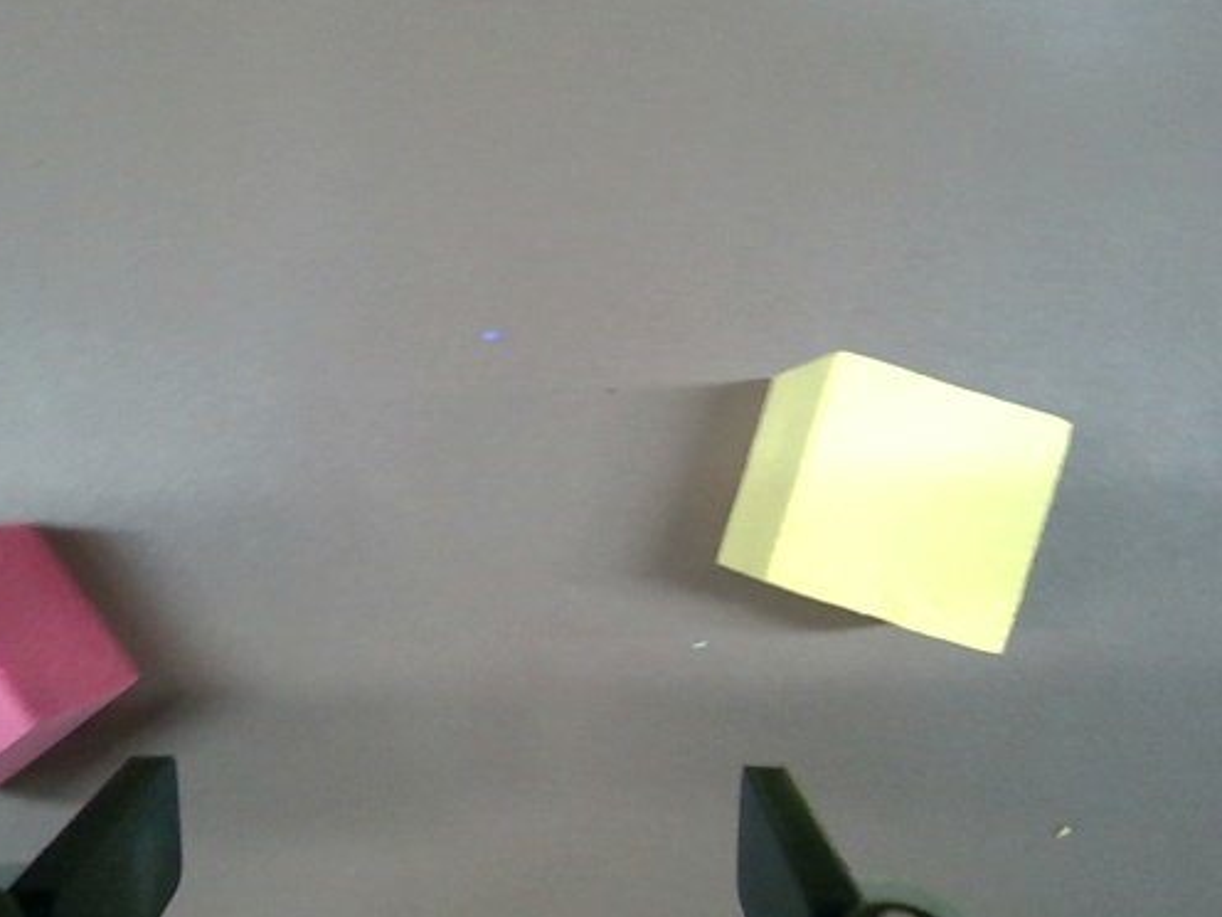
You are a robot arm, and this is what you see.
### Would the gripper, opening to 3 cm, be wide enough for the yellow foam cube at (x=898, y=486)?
nope

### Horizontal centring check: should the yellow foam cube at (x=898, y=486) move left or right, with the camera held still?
left

